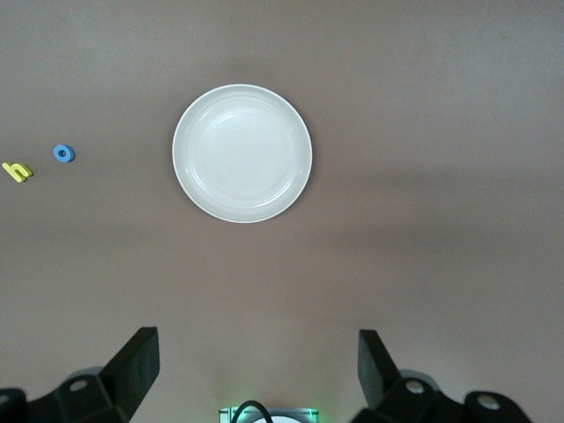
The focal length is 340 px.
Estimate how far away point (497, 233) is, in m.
0.557
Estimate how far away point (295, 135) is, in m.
0.490
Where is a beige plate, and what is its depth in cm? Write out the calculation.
Pixel: (242, 152)
Edge pixels: (171, 146), (312, 160)
Size in pixels = sqrt((312 - 171)^2 + (160 - 146)^2) = 142 px
True size: about 20.0 cm
Depth = focal length * true size / size in pixels = 340 * 20.0 / 142 = 47.9 cm
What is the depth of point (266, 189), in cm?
52.3
